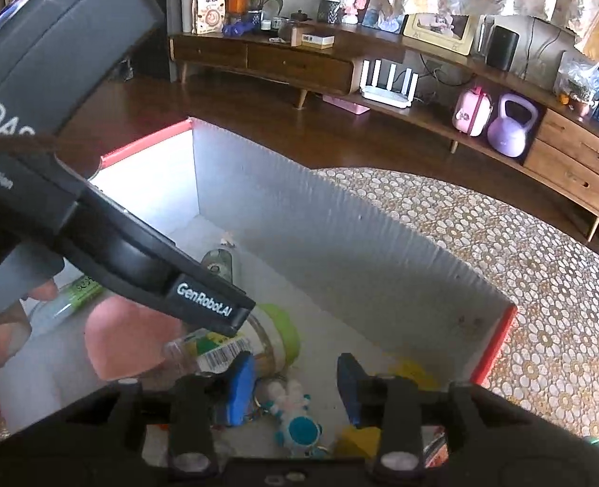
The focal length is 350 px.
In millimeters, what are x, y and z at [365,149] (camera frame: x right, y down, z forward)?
(288, -417, 1514)

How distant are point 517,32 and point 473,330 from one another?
5.604ft

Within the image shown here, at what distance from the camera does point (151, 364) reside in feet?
0.679

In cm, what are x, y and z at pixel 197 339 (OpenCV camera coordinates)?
(-5.9, 5.4, 19.2)

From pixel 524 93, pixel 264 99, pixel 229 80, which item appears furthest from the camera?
pixel 229 80

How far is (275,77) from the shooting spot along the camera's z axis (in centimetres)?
165.4

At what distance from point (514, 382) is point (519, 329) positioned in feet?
0.193

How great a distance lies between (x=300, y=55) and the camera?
4.969 feet

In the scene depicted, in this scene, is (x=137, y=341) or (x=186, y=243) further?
(x=186, y=243)

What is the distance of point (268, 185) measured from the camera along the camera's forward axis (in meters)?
0.254

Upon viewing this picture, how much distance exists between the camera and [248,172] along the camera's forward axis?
26.4 centimetres

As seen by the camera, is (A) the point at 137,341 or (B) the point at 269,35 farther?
(B) the point at 269,35

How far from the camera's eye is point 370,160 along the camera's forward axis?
145.6cm

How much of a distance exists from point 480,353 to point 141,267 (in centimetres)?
17.2

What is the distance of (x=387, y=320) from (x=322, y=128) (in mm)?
1511

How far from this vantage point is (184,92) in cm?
189.0

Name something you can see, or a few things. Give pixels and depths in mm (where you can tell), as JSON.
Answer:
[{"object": "small blue-white toy", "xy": [300, 424], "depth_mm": 191}, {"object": "lace-covered table", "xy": [566, 315]}, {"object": "green-labelled tube", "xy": [77, 291], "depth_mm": 247}]

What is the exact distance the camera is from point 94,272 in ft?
0.310
